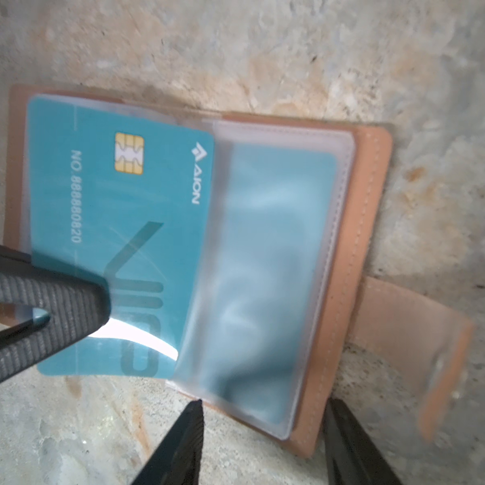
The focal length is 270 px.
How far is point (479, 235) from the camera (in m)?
0.081
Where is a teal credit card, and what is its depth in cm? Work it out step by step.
Position in the image: (119, 172)
Edge pixels: (113, 374), (120, 114)
Size in pixels = √((120 − 113)² + (374 − 114)²) = 260 px
True size ≈ 8.9 cm
Depth = focal length × true size ÷ size in pixels = 270 × 8.9 ÷ 260 = 9.2 cm
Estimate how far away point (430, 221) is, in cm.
8.5
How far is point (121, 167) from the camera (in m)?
0.089
